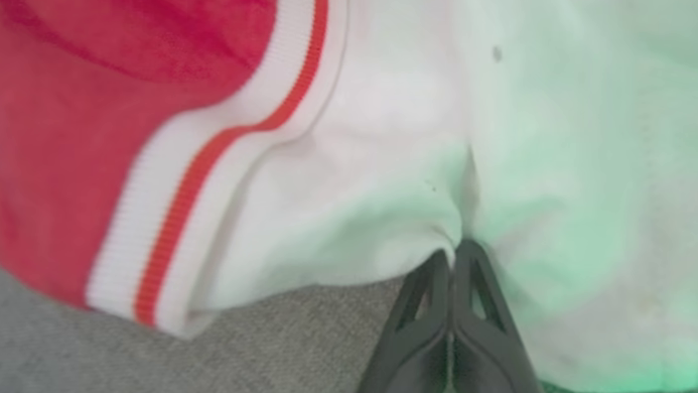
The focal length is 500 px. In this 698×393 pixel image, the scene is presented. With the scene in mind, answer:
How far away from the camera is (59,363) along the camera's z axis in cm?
12.6

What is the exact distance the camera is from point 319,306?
109mm

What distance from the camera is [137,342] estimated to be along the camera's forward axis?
0.396 ft

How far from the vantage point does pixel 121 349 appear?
0.122 metres

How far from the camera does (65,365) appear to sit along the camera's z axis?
0.413ft

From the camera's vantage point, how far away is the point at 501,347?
0.228ft
